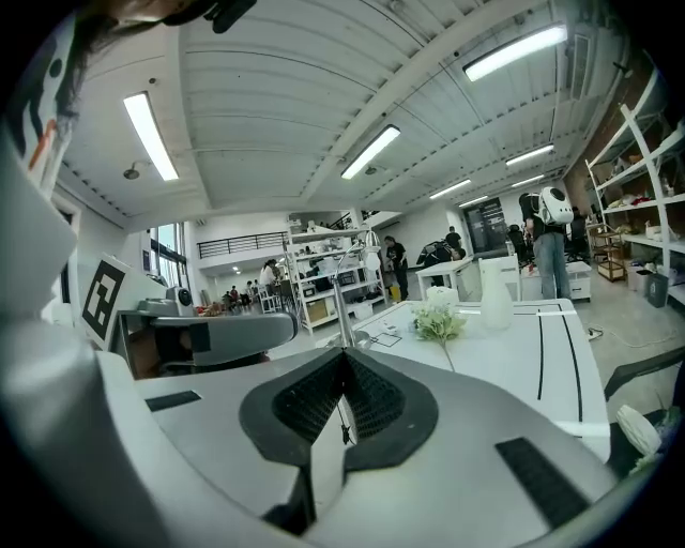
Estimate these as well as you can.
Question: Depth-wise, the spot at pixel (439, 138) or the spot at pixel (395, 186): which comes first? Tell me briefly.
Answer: the spot at pixel (439, 138)

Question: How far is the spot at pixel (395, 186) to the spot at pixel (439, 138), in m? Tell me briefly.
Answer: Around 1.63 metres, point to point.

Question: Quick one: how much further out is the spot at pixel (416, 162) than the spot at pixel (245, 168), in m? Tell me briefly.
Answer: It's 0.90 metres deeper.

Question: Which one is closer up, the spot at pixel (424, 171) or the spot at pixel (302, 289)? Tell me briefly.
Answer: The spot at pixel (302, 289), I think.

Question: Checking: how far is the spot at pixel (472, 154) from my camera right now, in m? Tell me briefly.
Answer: 2.58 metres.

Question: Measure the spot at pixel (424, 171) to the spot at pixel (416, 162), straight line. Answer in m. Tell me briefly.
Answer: Estimated: 0.49 metres.

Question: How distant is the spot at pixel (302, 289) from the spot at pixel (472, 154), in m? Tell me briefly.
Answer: 4.63 metres

